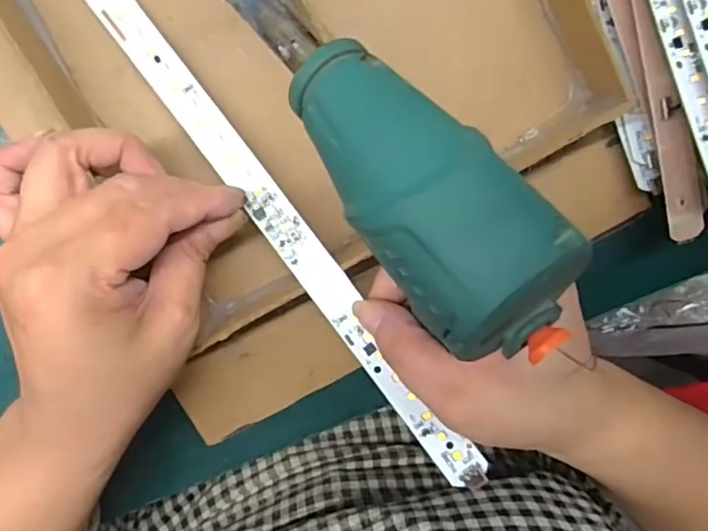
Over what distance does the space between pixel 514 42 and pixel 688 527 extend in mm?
246

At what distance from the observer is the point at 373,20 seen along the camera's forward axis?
26.8 centimetres

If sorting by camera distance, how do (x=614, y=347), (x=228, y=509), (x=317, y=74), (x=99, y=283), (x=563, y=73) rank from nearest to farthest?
1. (x=317, y=74)
2. (x=99, y=283)
3. (x=563, y=73)
4. (x=228, y=509)
5. (x=614, y=347)

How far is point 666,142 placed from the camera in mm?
251

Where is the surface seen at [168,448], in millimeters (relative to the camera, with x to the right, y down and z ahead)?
(-95, 93, 293)

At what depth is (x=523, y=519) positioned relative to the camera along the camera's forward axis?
24.1 cm

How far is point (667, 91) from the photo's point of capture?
0.244 metres

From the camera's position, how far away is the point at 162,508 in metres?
0.349

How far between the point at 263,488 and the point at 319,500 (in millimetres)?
44

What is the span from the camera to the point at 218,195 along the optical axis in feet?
0.757

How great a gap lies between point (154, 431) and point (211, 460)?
0.033 metres

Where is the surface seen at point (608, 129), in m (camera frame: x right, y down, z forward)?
(0.123, -0.066, 0.277)

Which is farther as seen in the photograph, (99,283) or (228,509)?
(228,509)

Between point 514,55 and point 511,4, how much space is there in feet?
0.075

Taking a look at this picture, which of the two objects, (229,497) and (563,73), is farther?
(229,497)

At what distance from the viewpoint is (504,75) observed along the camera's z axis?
27.5 centimetres

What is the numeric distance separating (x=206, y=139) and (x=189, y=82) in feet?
0.087

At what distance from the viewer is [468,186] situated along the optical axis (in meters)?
0.137

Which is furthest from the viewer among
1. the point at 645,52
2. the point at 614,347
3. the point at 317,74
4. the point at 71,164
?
the point at 614,347

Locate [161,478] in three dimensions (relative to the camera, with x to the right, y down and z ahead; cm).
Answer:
(-9.9, 11.0, 29.6)

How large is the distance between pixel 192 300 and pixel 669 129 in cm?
21.6

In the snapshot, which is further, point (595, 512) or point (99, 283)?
point (595, 512)

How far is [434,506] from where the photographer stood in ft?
0.845
